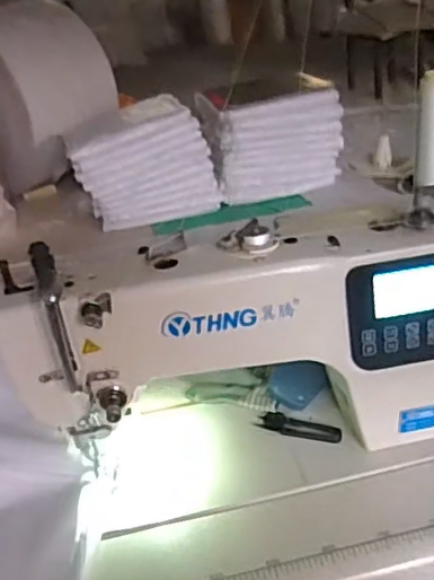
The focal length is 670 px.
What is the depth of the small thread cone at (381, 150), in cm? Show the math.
Endpoints: (386, 133), (380, 170)
Real size ≈ 6.3 cm
Size in the image = √((386 − 380)² + (170 − 133)²) = 37 px
Depth = focal length × real size / size in the image = 670 × 6.3 / 37 = 114.1 cm
